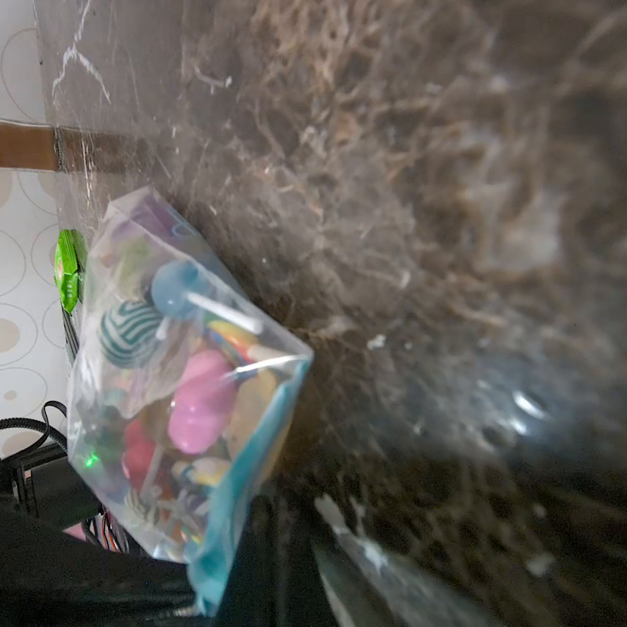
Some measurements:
Q1. Is the gap between the fingertips and the green packet at x=68, y=268 smaller than 75 centimeters?
A1. yes

